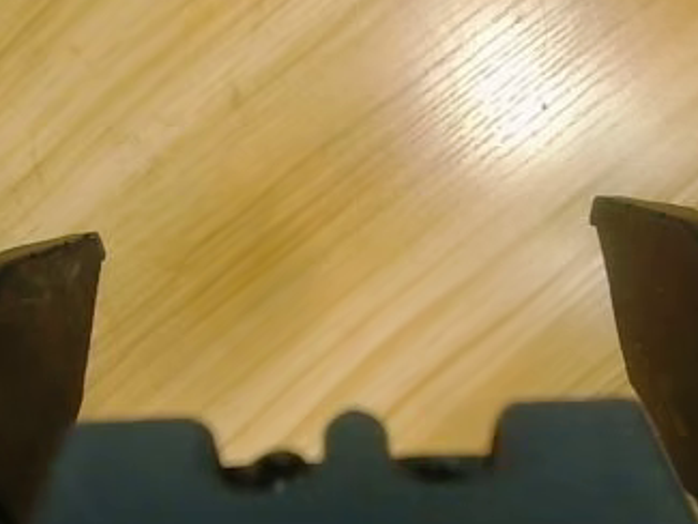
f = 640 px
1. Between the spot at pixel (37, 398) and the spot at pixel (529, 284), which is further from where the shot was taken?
The spot at pixel (529, 284)
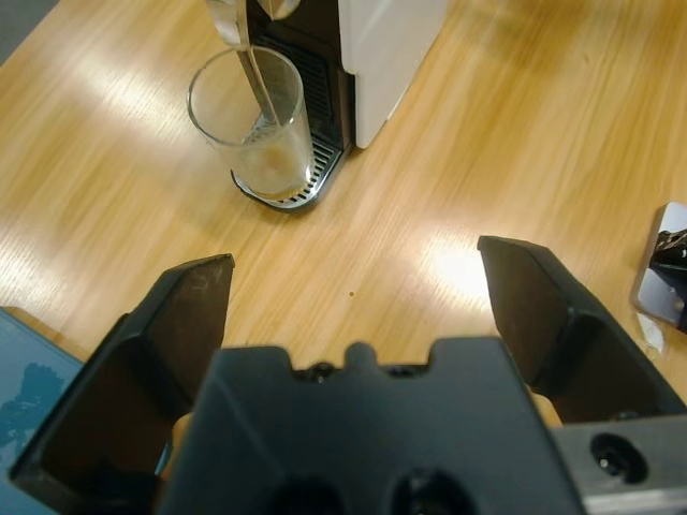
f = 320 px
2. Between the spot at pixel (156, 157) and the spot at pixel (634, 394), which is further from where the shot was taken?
The spot at pixel (156, 157)
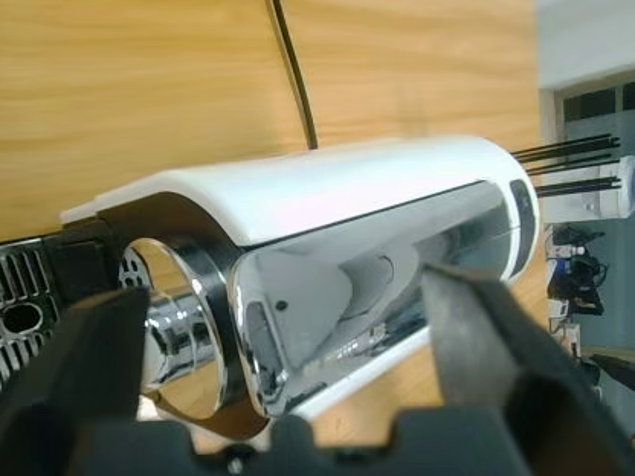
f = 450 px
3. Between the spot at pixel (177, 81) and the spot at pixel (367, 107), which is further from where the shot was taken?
The spot at pixel (367, 107)
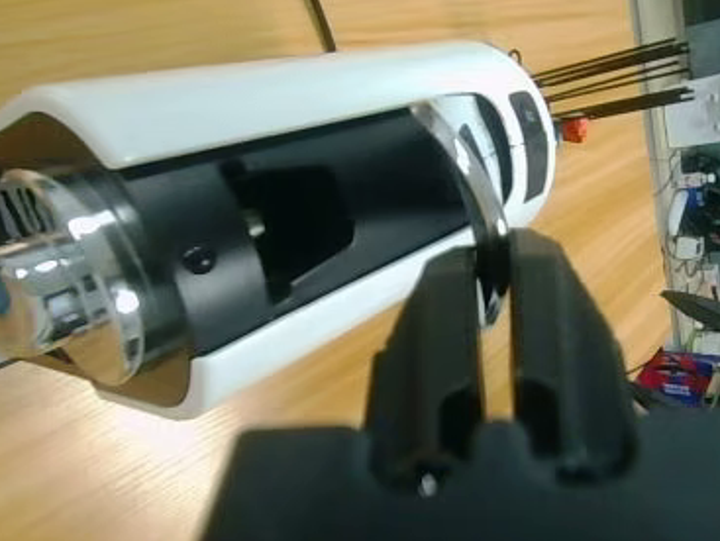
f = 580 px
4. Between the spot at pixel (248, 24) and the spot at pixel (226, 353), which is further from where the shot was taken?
The spot at pixel (248, 24)
